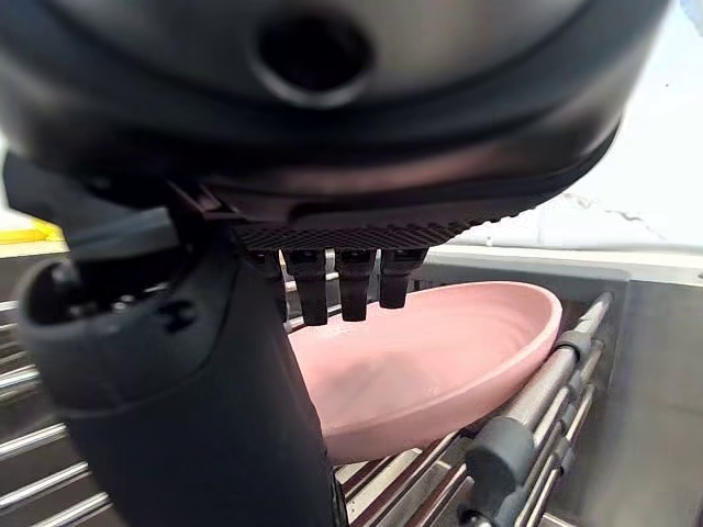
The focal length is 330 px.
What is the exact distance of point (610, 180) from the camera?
320 mm

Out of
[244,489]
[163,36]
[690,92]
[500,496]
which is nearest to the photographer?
[163,36]

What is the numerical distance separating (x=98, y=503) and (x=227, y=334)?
0.533 feet

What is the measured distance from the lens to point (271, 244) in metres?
0.08

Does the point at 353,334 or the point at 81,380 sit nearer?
the point at 81,380

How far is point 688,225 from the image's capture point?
0.943 ft

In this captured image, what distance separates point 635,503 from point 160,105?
31.0 centimetres

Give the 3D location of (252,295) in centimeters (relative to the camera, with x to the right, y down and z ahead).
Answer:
(-1.8, 0.4, 6.1)

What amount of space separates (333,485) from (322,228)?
6.6 centimetres

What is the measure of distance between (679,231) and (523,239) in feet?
0.41

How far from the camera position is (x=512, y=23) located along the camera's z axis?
39 mm

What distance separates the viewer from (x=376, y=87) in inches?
1.71

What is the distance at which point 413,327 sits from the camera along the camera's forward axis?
10.22 inches

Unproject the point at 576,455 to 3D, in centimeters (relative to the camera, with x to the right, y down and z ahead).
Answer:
(15.7, 12.5, 23.1)

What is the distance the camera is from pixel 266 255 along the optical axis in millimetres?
104

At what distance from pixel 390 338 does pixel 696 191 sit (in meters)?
0.29

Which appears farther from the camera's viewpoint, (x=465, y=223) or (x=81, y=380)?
(x=465, y=223)

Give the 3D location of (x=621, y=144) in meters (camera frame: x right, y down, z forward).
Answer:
(0.251, -0.123, 0.307)

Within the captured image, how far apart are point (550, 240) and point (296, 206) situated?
0.38 meters

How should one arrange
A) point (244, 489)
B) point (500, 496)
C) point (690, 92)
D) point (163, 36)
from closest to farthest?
point (163, 36), point (244, 489), point (500, 496), point (690, 92)

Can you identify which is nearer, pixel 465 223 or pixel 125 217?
pixel 125 217

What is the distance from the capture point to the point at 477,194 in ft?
0.20

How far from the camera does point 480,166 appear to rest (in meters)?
0.05
